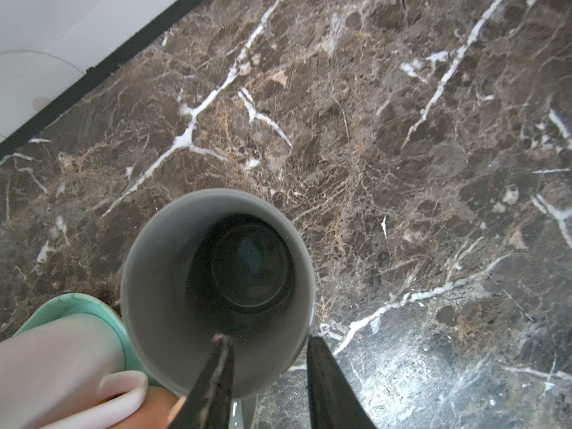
> Can you measure the surface at [255, 186] to the surface at [271, 183] (millimeters)?
15 mm
> please estimate depth for the surface at [233, 274]
A: 199 mm
B: 342 mm
A
> distance from camera to the surface at [379, 127]?
A: 221 mm
B: 103 mm
C: 474 mm
D: 1014 mm
A
> What depth does the camera see the surface at [255, 186] at?
A: 215 mm
B: 774 mm
C: 408 mm
D: 114 mm
A
> Can you measure the surface at [24, 168] to the surface at [267, 148]?
A: 843 mm
B: 357 mm
C: 549 mm
D: 233 mm
D
> What's the distance to the surface at [48, 250] from the camera position?
A: 477 mm
B: 314 mm
C: 206 mm
C
